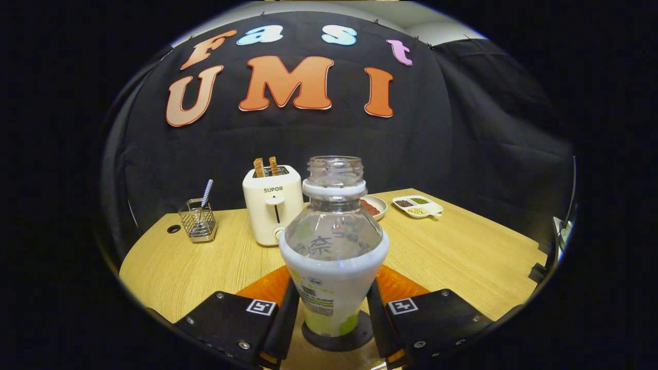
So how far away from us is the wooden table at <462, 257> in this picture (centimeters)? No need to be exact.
25 cm.
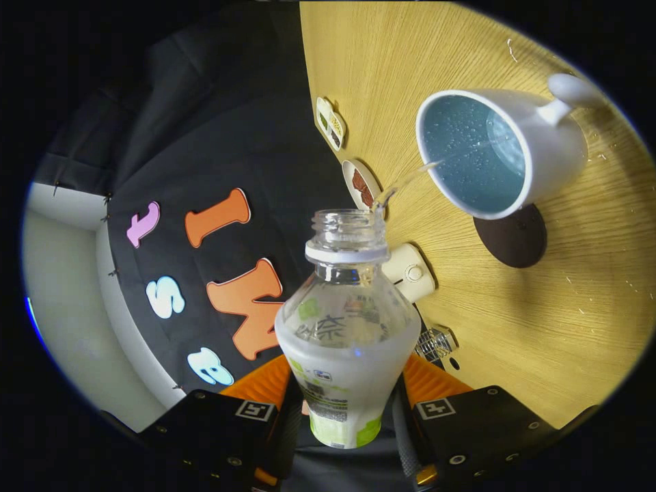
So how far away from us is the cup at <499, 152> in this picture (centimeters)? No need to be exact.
11 cm.
